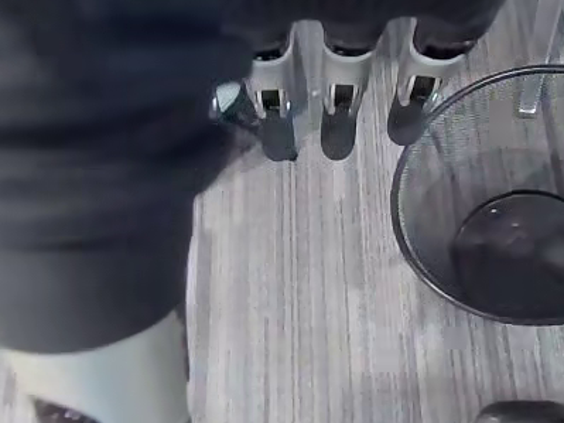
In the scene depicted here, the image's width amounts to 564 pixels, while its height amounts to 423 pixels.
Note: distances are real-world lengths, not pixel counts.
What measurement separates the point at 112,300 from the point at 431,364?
60.1cm

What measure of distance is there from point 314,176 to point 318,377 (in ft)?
1.123

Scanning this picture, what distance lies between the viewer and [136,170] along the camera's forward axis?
0.154 ft

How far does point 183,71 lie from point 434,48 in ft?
0.265

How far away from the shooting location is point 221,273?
0.794m

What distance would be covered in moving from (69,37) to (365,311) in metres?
0.634

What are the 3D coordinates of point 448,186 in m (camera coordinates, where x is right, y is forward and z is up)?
(0.221, 0.566, 0.033)

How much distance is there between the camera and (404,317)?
603mm

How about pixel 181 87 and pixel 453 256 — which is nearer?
pixel 181 87

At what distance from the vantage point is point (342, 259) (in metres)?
0.681

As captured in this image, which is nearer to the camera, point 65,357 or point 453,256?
point 65,357

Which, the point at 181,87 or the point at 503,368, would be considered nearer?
the point at 181,87

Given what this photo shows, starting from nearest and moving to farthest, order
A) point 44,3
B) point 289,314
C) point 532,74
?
point 44,3 < point 532,74 < point 289,314

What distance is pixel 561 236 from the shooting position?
54.4cm

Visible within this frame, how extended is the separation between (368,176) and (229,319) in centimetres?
34.6

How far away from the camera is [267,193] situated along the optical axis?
0.805m

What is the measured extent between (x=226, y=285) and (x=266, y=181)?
20.8cm

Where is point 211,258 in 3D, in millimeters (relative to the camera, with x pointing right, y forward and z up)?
(-136, 819, -90)

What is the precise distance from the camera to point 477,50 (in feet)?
2.287

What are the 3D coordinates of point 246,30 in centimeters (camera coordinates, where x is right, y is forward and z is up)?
(-0.5, 6.0, 2.4)

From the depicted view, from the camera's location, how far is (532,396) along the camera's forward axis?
0.503 metres

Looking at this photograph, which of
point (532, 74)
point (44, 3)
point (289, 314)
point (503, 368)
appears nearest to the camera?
point (44, 3)

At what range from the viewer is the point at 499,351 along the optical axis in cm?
53.6
